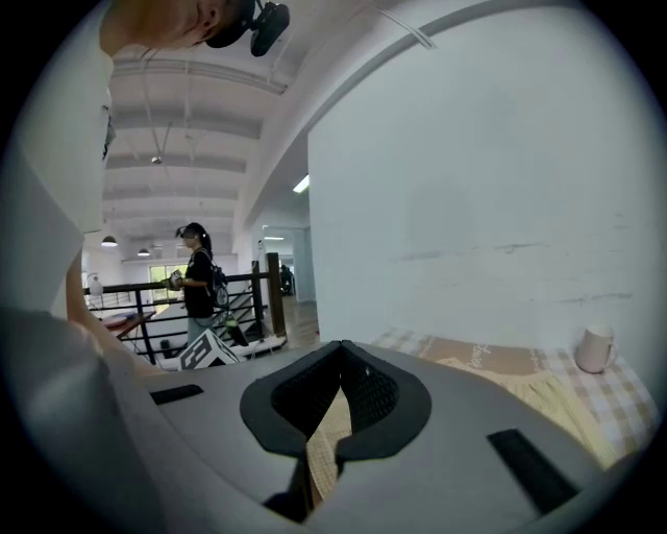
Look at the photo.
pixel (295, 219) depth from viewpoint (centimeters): 447.2
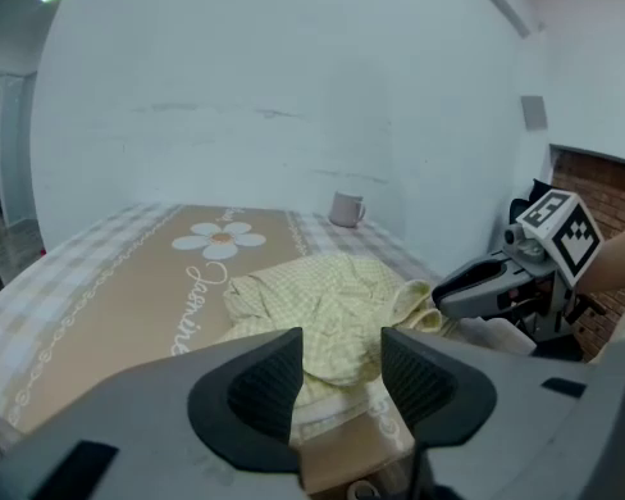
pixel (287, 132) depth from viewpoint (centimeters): 50.7
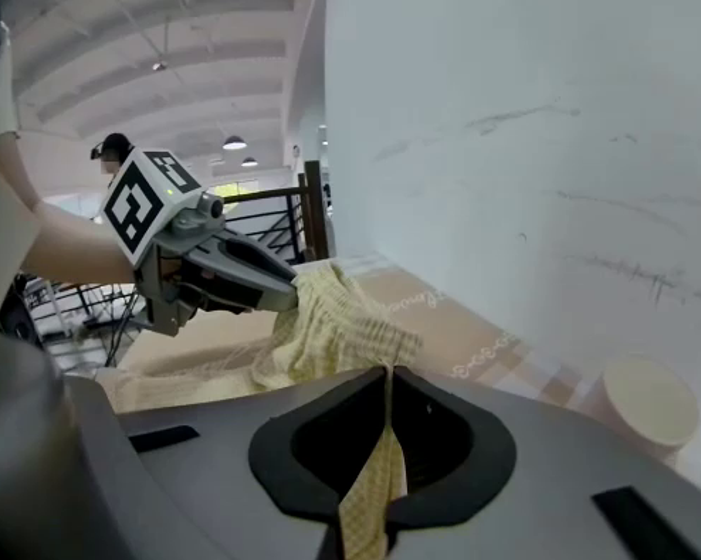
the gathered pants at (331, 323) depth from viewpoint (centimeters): 15.9
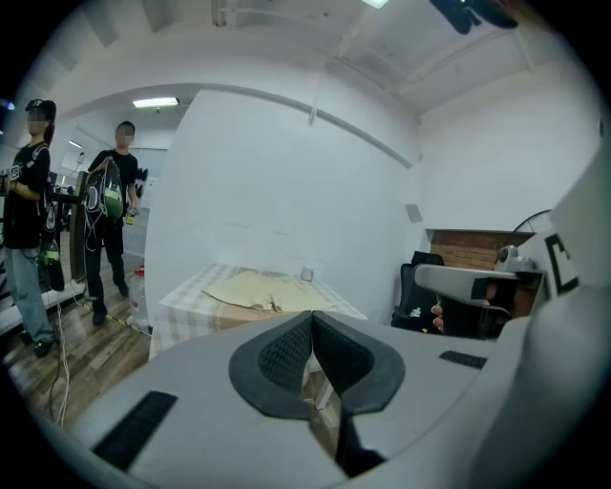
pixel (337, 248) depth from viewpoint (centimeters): 115.8
